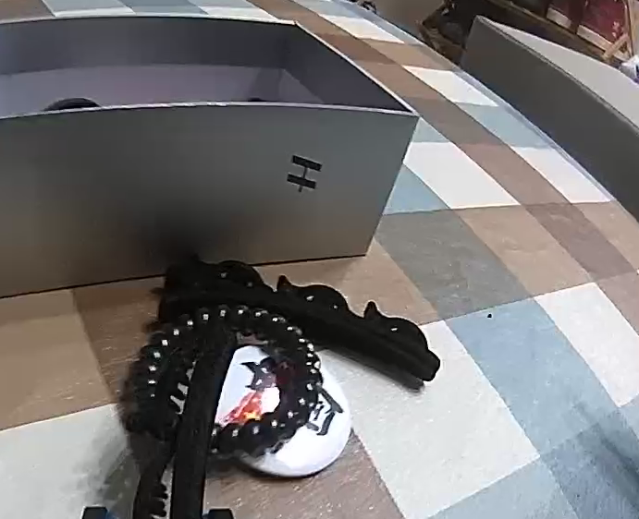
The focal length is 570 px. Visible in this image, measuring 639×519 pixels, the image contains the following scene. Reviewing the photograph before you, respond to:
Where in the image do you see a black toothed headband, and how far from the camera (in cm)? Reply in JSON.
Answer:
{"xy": [189, 459], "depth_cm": 10.9}

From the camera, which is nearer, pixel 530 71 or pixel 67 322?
pixel 67 322

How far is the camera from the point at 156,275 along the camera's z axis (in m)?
0.187

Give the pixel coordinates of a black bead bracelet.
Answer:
(305, 381)

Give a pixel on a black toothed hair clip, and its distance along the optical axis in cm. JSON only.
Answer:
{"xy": [350, 320], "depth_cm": 18.3}

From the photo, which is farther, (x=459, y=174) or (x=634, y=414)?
(x=459, y=174)

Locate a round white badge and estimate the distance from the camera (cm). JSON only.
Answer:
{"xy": [305, 455], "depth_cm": 14.5}

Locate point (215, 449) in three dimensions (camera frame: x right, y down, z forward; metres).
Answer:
(-0.025, 0.047, 0.134)

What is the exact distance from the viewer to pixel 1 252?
0.490 feet

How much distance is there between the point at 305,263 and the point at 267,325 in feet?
0.176

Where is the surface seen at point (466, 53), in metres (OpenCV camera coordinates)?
(0.171, -0.228, 0.586)

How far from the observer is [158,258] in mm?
181

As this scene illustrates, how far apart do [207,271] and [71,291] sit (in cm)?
4.5

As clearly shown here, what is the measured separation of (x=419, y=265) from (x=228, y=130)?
0.109 metres

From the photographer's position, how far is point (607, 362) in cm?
23.7

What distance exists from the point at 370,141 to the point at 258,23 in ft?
0.308

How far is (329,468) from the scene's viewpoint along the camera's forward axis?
0.150m

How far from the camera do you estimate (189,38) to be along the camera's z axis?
9.18 inches

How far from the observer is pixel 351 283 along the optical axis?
0.215 m

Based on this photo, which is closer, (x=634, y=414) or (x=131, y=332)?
(x=131, y=332)

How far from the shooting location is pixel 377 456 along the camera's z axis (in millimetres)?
158

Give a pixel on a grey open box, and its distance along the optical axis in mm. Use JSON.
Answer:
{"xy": [119, 191], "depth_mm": 158}
